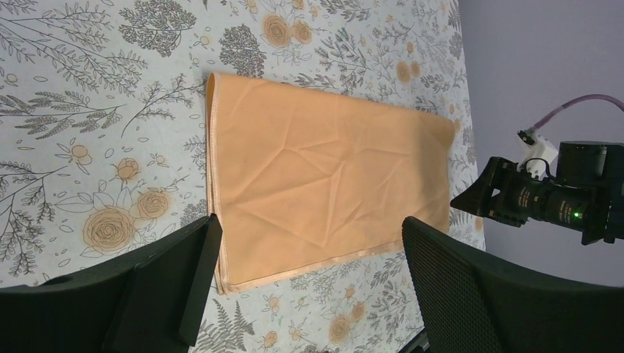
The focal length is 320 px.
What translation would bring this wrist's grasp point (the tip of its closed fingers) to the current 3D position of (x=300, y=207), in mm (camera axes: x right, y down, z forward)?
(-15, 16, 261)

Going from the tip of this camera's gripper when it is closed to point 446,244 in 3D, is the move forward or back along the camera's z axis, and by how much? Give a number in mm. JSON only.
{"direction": "back", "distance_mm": 46}

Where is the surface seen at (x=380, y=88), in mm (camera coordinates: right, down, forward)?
(110, -150, 519)

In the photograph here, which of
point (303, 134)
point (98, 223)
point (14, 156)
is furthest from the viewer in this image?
point (303, 134)

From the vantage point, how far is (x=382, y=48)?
0.524m

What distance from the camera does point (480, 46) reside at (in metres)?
0.734

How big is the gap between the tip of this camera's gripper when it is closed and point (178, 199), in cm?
21.3

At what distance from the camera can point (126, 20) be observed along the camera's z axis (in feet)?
0.946

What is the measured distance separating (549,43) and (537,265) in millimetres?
509

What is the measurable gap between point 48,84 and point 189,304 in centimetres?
25.2

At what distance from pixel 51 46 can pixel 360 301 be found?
1.533ft

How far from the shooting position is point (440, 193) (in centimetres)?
63.1

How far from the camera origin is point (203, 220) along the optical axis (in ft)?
0.439

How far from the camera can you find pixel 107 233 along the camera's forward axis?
0.277 meters

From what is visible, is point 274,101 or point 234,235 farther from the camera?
point 274,101

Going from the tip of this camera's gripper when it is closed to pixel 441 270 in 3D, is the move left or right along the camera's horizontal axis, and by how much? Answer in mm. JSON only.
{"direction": "right", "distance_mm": 44}

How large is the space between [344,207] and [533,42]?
570 mm

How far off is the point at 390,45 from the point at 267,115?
0.942 ft

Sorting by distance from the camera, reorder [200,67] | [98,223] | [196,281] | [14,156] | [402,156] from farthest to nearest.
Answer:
1. [402,156]
2. [200,67]
3. [98,223]
4. [14,156]
5. [196,281]

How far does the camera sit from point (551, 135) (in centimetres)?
67.7

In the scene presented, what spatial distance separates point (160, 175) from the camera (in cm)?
30.5

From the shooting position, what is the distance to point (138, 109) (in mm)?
294

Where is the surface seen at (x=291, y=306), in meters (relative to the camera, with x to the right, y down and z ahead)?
(-0.028, 0.161, 0.401)

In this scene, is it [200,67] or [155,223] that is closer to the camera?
[155,223]

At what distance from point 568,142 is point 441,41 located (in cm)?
33.4

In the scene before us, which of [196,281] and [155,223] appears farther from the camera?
[155,223]

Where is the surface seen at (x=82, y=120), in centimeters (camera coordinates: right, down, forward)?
(-19.7, -5.0, 26.7)
